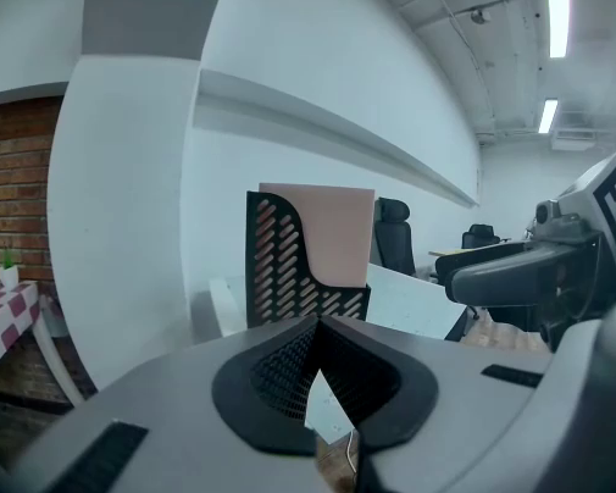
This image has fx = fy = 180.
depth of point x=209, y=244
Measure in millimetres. ~660 millimetres.
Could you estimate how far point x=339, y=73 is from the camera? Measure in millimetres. ~631 millimetres.
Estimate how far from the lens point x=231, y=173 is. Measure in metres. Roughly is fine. ~0.65 metres.
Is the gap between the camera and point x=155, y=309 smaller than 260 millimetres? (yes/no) No.
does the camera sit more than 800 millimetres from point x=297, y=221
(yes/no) No.
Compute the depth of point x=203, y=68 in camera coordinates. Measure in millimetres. ~371 millimetres.
